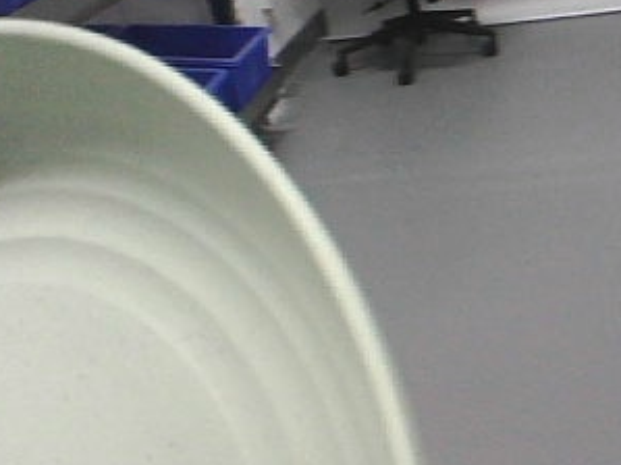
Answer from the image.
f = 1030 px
**Question:** Check whether point (268, 212) lies at a greater depth than point (613, 140). (yes/no)
**Answer:** No

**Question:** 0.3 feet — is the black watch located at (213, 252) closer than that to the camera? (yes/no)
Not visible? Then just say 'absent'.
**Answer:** absent

**Question:** In this image, which is closer: point (385, 162) or point (520, 360)? Reply in plain English.
**Answer:** Checking point (385, 162) against point (520, 360), the one with less depth is point (520, 360).

**Question:** What's the length of the vector from point (495, 275) to the green plate located at (25, 428), in feet? Reply in plain English. Not visible? Then just say 'absent'.
**Answer:** The distance of point (495, 275) from the green plate located at (25, 428) is about 6.8 feet.

